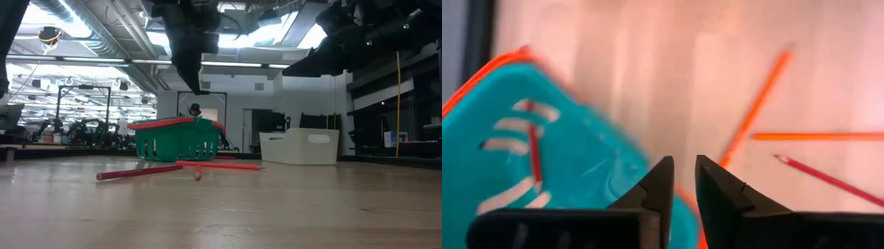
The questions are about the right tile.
The red pencil near (x=534, y=152) - right of the hand or not? (yes/no) -> no
Robot self-check: advance 7 centimeters in gripper direction; still short of the red pencil near (x=534, y=152)? (yes/no) -> yes
